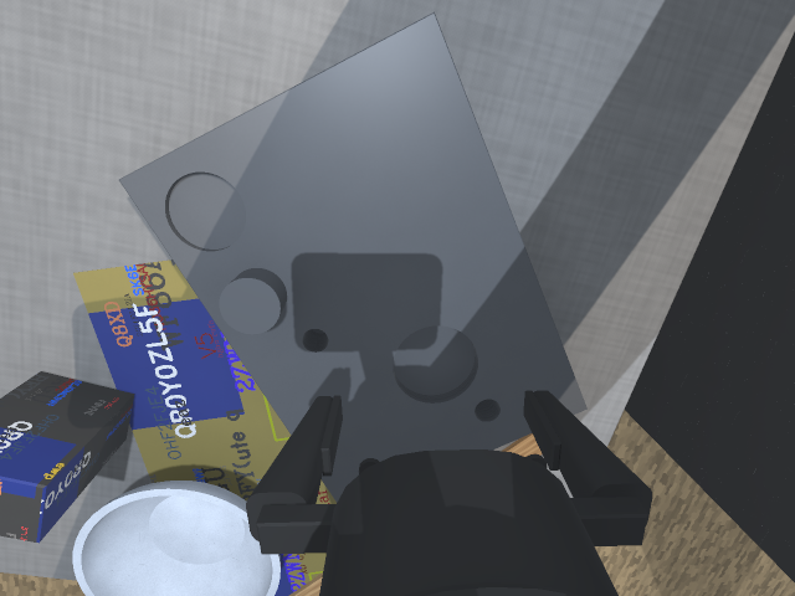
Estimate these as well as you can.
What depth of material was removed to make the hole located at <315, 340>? 24 mm
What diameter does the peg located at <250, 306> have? 26 mm
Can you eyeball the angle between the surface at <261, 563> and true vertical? 42 degrees
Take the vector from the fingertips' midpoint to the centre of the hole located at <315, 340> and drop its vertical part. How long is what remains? 47 mm
